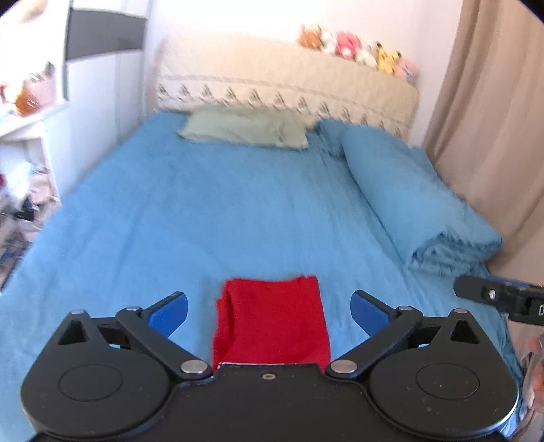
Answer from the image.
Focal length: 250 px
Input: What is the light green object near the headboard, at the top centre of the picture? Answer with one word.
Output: Pillow
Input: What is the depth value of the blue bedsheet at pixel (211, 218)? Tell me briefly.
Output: Approximately 0.75 m.
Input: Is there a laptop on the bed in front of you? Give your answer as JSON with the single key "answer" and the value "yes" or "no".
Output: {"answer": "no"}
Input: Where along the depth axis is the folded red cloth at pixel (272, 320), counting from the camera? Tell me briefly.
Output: 0.53 m or so.
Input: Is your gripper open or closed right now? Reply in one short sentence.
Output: My gripper is open.
